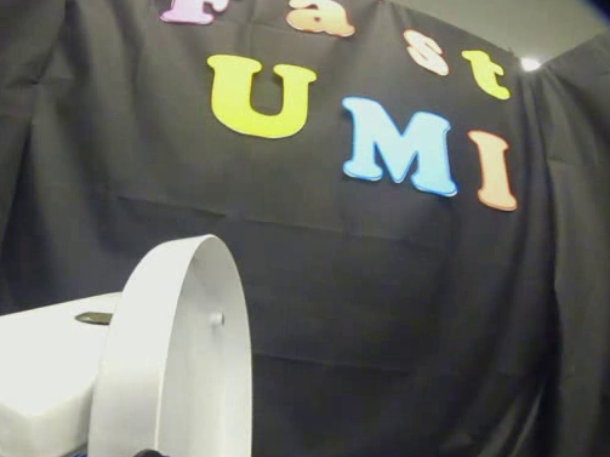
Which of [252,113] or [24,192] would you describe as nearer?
[24,192]

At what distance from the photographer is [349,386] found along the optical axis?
0.99m

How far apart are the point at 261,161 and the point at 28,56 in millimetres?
776

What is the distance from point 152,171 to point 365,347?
30.37 inches

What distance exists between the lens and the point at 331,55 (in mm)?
1233

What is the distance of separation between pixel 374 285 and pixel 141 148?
74.2 cm

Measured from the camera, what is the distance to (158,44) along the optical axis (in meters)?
1.09

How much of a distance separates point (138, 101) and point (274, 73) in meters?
0.43

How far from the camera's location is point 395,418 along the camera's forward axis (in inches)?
39.54

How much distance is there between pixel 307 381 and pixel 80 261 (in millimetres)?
697

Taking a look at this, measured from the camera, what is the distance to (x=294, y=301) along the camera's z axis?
1002 mm

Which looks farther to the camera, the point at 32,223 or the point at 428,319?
the point at 428,319

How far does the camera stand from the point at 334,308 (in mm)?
1015

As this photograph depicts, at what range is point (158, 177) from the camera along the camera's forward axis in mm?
997

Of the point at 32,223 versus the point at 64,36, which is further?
the point at 64,36

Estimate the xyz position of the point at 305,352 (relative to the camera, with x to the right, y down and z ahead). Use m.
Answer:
(0.013, 0.354, 0.981)

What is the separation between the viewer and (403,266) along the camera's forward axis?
106.9 cm

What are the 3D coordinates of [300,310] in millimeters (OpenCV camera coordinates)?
(-8, 236, 998)

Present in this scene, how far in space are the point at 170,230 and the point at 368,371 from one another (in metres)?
0.67

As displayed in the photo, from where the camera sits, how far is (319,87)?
118.3 centimetres

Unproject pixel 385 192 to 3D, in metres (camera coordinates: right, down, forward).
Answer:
(0.231, -0.121, 1.111)
